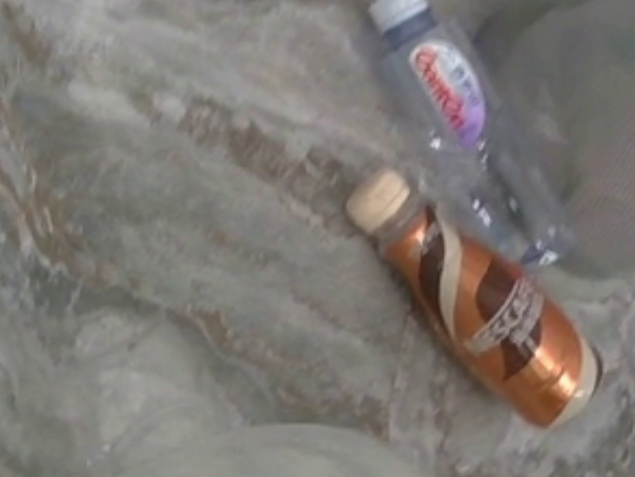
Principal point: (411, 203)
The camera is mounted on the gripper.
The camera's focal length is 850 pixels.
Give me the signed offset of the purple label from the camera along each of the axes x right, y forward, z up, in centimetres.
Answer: [2.0, 47.1, 7.0]
